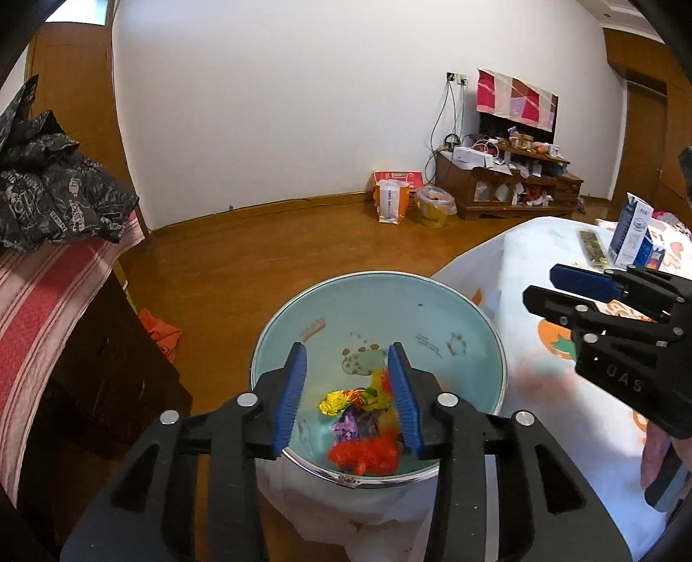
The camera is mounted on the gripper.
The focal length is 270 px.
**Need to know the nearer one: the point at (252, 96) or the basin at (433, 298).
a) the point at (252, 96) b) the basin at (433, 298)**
b

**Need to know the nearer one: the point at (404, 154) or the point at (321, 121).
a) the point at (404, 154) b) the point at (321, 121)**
b

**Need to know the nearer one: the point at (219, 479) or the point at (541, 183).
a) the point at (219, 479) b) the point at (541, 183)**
a

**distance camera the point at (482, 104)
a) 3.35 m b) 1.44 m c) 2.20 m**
b

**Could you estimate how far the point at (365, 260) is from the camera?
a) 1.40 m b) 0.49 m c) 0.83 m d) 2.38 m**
a

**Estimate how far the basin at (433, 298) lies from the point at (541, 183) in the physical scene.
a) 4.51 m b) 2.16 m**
b

